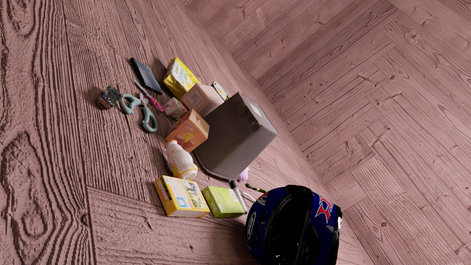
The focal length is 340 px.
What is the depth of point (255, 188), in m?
1.311
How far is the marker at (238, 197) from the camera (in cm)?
109.1
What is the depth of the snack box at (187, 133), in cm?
96.9
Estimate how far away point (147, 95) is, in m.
1.008
